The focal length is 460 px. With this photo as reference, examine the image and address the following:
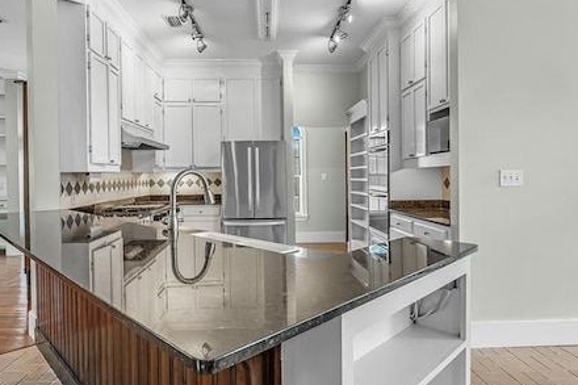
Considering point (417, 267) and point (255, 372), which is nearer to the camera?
point (255, 372)

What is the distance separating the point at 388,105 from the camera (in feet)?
14.7

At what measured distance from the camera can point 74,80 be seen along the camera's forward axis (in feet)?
10.9

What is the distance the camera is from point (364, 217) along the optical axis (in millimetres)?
5596

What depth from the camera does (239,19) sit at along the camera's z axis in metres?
4.28

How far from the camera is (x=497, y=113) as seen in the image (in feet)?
9.88

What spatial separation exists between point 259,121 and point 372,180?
67.0 inches

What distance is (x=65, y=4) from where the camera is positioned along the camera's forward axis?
324cm

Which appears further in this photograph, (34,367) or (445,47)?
(445,47)

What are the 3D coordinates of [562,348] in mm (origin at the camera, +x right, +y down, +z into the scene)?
(1763, 1006, 3059)

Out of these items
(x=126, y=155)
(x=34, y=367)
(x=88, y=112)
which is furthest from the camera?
(x=126, y=155)

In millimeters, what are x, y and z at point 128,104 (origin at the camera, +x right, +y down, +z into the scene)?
(-1563, -854, 4317)

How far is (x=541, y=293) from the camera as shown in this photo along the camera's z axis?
308cm

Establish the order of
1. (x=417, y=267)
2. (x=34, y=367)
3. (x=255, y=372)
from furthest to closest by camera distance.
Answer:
(x=34, y=367)
(x=417, y=267)
(x=255, y=372)

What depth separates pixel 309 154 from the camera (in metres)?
7.67

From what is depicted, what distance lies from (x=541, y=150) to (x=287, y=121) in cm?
302

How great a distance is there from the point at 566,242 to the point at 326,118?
384 cm

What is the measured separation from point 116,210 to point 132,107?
3.61 feet

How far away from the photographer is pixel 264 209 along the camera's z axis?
17.2 ft

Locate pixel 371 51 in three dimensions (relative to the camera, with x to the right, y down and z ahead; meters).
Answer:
(0.93, -1.60, 5.19)

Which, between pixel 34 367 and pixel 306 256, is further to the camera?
pixel 34 367

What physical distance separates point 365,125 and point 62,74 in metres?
3.48

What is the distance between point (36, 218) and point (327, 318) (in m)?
2.25
